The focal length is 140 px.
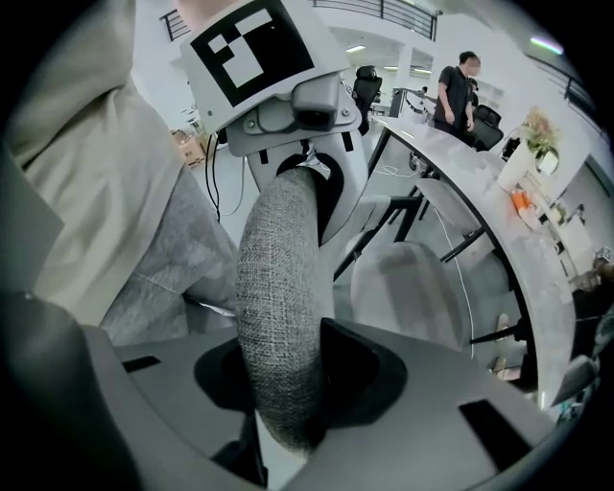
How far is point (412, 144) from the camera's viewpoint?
320 millimetres
